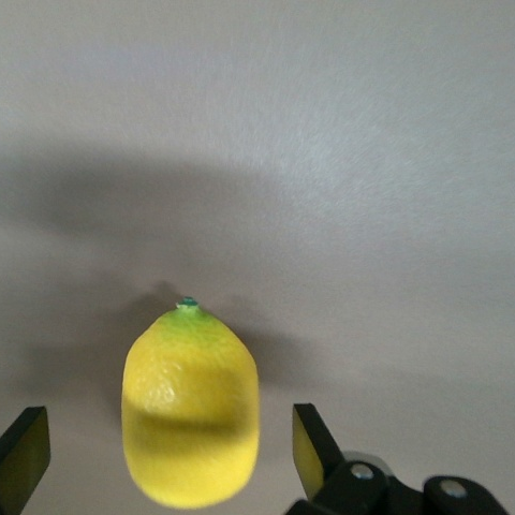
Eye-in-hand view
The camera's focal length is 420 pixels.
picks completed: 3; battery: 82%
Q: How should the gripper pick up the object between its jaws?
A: Gently, around its middle.
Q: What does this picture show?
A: A yellow lemon with a green tip sits on a plain grey surface between the two dark jaws of a gripper.
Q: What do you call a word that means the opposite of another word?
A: An antonym
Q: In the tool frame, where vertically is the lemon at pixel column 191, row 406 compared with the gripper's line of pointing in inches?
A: 0.4 inches up in the wrist view.
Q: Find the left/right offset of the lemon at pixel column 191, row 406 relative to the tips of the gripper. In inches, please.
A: 0.3 inches right or so.
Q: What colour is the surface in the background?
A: The surface is a plain grey.
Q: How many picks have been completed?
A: 3 picks have been completed.
